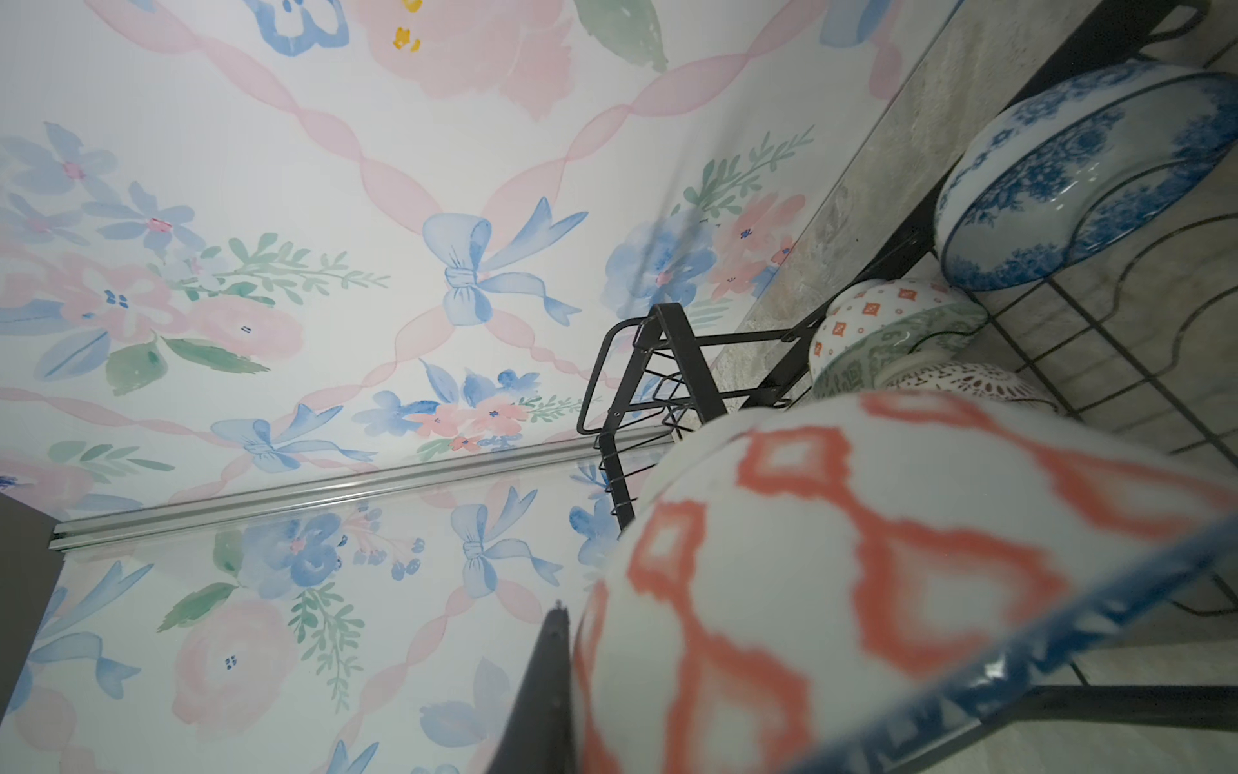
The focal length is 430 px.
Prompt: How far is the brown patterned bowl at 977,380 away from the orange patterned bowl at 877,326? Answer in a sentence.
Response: Measured in 3D, the distance from the brown patterned bowl at 977,380 to the orange patterned bowl at 877,326 is 6 cm.

